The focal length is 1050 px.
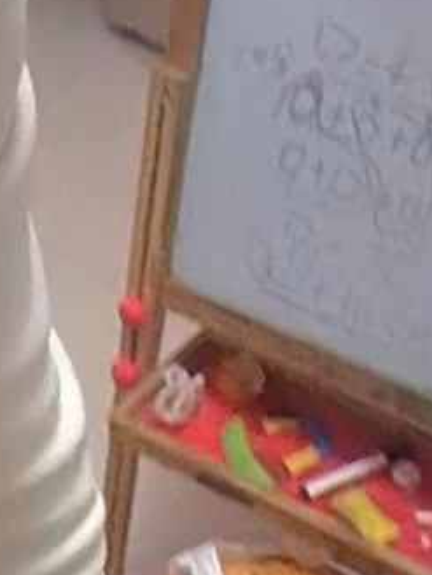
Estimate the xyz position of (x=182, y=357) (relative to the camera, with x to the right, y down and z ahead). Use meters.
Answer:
(-0.037, 0.078, 1.163)

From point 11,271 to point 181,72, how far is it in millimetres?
748

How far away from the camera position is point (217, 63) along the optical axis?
3.395 feet

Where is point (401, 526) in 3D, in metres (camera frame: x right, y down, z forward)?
(0.192, 0.248, 1.059)

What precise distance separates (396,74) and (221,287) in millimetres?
296

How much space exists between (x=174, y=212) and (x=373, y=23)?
0.967 feet

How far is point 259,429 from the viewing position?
1.150 m

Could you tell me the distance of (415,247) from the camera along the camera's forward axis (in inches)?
38.32

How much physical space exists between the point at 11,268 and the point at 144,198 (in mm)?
777

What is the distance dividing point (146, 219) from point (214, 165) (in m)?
0.098

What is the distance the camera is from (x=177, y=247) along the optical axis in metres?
1.117

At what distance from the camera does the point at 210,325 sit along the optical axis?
1.132 metres

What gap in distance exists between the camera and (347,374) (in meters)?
1.061

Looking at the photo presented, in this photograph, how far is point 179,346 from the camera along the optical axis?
1156mm

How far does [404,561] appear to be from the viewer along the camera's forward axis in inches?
38.76

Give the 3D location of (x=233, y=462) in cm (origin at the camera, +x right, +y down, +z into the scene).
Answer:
(1.9, 19.0, 112.3)

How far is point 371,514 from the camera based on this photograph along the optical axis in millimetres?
1056
